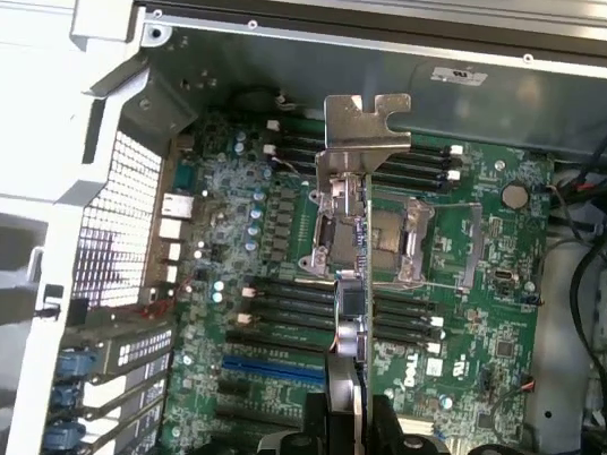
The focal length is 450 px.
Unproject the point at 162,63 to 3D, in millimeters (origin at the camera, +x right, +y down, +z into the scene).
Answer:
(-80, -93, 258)

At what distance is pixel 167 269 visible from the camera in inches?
14.02

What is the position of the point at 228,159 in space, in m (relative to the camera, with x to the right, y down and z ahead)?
(-0.063, -0.057, 0.378)

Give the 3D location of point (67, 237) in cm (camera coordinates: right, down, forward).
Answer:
(-11.7, 0.5, 22.3)

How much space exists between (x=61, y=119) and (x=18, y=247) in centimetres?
12.3

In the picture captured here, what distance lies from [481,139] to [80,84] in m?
0.284

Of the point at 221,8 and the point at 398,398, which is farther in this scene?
the point at 398,398

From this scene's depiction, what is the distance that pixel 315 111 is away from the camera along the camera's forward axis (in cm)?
36.4

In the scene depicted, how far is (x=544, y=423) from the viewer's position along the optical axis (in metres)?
0.339

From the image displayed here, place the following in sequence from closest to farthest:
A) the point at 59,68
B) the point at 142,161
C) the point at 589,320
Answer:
1. the point at 142,161
2. the point at 589,320
3. the point at 59,68

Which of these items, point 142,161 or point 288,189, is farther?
point 288,189

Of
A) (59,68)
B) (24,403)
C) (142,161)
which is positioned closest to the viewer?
(24,403)

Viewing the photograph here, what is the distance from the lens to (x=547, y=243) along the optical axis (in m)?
0.350

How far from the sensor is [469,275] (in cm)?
30.6

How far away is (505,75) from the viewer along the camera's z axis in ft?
0.774

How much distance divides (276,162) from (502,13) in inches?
9.34

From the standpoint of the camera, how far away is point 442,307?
0.344 metres

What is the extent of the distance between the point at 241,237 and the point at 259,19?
18.5 centimetres

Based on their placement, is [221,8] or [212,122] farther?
[212,122]

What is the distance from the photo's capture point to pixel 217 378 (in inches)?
14.20

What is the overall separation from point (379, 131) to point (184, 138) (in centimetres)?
26.4

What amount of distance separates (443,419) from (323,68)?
271mm

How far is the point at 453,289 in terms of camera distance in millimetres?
347
